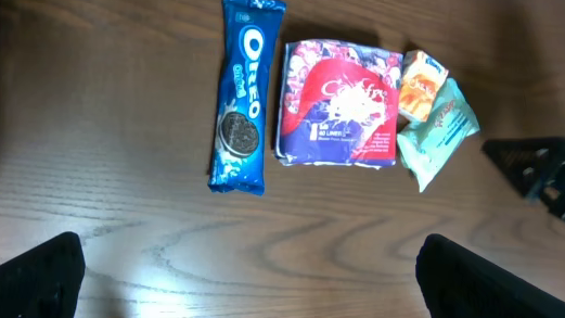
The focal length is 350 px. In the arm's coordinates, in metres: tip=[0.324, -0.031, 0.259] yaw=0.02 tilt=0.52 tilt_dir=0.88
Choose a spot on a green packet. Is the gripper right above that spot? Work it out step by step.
Green packet: pixel (429, 140)
Spot straight below the gripper: (153, 145)
Error right in the image ≈ 0.313 m
Error up in the image ≈ 0.000 m
Image right, in the arm's axes = (cos(yaw), sin(yaw)) = (cos(0.02), sin(0.02)) = (1.000, 0.020)
Image up, in the arm's axes = (-sin(yaw), cos(yaw)) = (-0.020, 1.000)
Move = error right · image right + error up · image up = 0.313 · (1.000, 0.020) + 0.000 · (-0.020, 1.000) = (0.313, 0.006) m
Target = tip + move = (0.324, -0.031) + (0.313, 0.006) = (0.637, -0.025) m
Distance to move = √(0.313² + 0.006²) = 0.313 m
Lined up (within 0.02 m)? 0.313 ≥ 0.02, so no
